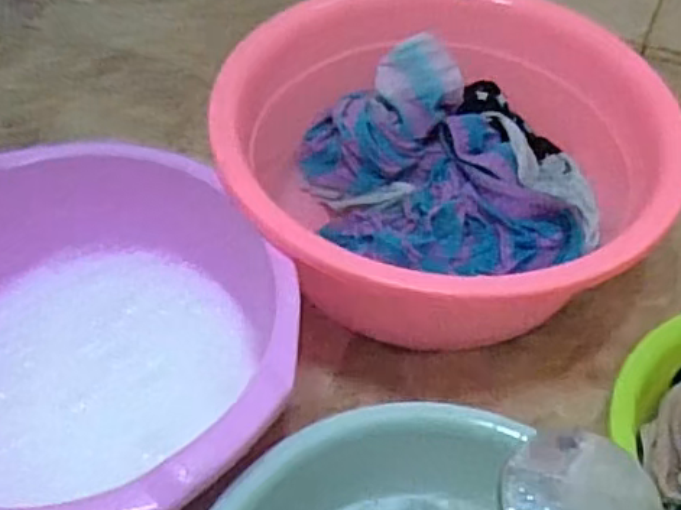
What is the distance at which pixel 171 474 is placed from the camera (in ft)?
1.954

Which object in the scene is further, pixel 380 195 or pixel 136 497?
pixel 380 195

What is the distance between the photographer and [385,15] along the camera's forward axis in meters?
0.866

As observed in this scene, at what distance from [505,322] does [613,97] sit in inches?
10.55

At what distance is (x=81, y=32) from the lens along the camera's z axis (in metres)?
1.112

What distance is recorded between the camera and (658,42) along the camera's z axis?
1.140 m

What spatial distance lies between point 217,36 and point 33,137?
0.962 feet

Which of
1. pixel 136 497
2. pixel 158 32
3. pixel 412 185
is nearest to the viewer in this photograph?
pixel 136 497

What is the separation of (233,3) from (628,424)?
2.683ft

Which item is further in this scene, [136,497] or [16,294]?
[16,294]

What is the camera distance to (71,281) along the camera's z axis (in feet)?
2.680

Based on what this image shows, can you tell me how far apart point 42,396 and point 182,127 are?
0.403 metres

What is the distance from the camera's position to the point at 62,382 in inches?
30.27

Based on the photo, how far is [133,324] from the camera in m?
0.813

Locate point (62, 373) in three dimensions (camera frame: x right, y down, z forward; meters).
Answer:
(-0.261, 0.112, 0.772)

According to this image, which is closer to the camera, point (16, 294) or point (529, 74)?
point (16, 294)

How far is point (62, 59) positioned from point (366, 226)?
1.645ft

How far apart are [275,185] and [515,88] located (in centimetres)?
31.1

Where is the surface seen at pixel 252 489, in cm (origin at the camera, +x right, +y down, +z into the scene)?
(-6.8, 18.0, 63.2)

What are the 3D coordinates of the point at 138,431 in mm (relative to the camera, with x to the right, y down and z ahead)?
(-187, 163, 759)

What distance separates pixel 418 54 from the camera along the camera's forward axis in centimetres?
89.9

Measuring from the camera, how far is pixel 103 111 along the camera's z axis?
1.042 m

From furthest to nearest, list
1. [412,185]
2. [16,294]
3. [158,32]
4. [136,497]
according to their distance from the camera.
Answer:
[158,32]
[412,185]
[16,294]
[136,497]
